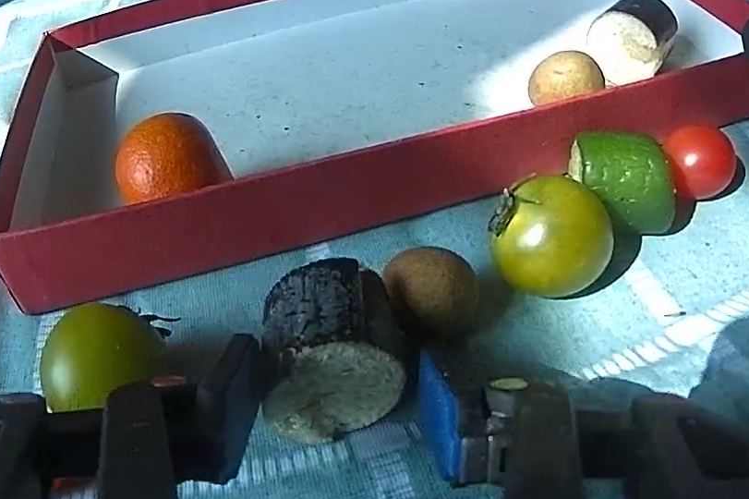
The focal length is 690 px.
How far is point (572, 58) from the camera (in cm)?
25.2
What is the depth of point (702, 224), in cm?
20.7
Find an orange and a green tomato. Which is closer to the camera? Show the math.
Orange: pixel (168, 152), depth ≈ 20.7 cm
Green tomato: pixel (548, 227), depth ≈ 17.7 cm
Comparison: 17.7 < 20.7
Closer: green tomato
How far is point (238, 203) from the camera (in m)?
0.204
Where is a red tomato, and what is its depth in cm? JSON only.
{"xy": [702, 156], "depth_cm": 20.8}
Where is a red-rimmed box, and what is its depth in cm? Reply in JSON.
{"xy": [358, 90], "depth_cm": 30.5}
